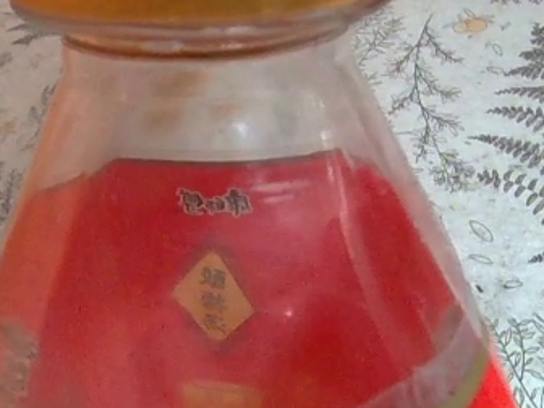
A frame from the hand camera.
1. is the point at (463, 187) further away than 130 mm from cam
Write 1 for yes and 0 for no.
1
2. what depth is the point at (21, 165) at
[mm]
341
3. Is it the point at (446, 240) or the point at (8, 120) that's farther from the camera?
point at (8, 120)
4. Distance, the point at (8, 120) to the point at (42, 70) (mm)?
44
